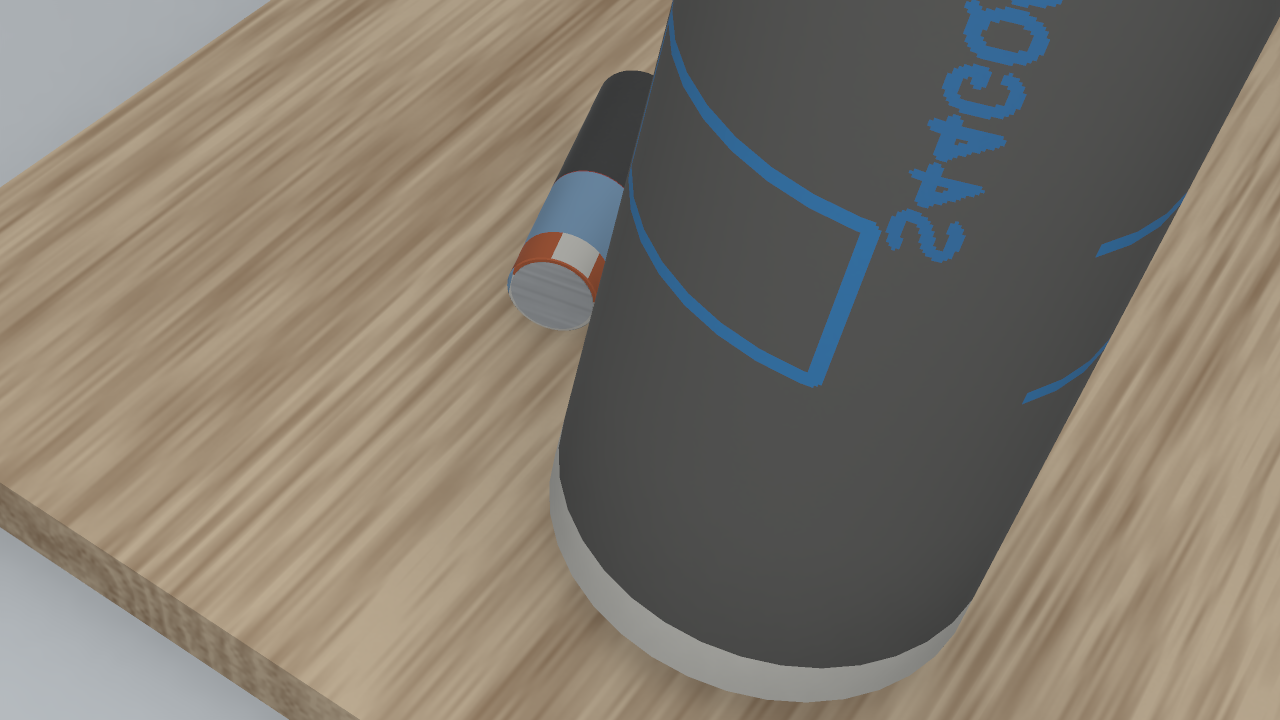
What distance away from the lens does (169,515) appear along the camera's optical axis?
27.2cm

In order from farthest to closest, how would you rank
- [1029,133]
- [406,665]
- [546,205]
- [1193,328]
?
[1193,328] → [546,205] → [406,665] → [1029,133]

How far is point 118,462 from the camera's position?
0.28 metres

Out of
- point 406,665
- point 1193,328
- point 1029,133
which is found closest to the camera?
point 1029,133

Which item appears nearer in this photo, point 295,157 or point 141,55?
point 295,157

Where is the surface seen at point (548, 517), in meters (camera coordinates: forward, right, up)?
(0.285, -0.013, -0.022)

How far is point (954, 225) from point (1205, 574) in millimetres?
121

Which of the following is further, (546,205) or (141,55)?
(141,55)

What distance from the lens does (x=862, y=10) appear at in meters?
0.19

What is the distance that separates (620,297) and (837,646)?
0.174 feet

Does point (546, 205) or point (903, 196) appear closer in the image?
point (903, 196)

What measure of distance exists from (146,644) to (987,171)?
13.5 centimetres

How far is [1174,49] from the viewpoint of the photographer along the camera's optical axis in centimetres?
19.0

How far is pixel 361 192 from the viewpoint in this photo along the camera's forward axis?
0.32m

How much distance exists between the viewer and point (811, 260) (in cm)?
21.2

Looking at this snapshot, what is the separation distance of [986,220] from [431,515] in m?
0.11

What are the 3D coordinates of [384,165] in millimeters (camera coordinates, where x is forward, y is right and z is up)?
(328, -41, 31)

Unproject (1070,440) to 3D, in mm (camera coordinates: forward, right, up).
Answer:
(316, 67, -13)

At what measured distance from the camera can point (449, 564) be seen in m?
0.28

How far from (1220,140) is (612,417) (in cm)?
17.6

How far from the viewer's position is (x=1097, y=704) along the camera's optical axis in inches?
11.09

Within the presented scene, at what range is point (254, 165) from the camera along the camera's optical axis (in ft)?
1.06

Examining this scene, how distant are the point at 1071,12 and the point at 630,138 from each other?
0.473 feet
